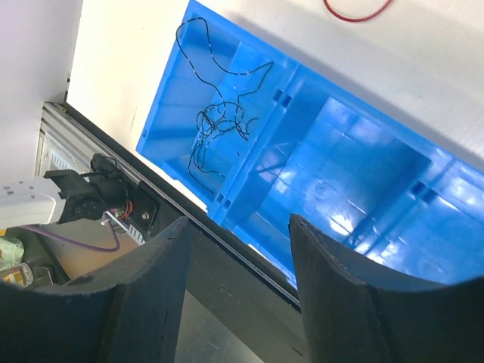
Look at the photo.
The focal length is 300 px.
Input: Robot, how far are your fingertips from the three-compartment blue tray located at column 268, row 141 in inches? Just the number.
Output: 6.8
